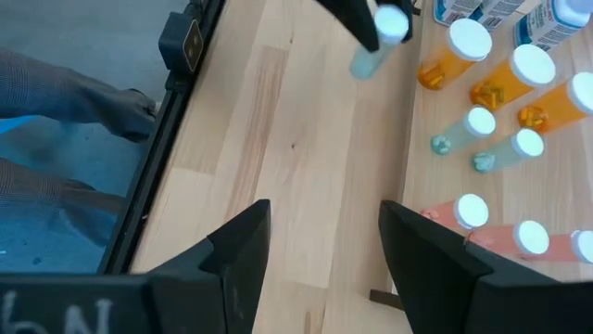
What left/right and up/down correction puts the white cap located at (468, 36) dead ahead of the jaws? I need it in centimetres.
Right: 15.7 centimeters, up: 7.3 centimeters
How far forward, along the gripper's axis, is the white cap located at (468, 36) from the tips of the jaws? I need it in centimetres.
21.8 centimeters
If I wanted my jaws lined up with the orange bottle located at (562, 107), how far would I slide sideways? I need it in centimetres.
Right: 26.3 centimeters
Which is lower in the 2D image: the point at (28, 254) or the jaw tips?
The point at (28, 254)
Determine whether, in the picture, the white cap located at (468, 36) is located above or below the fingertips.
Above
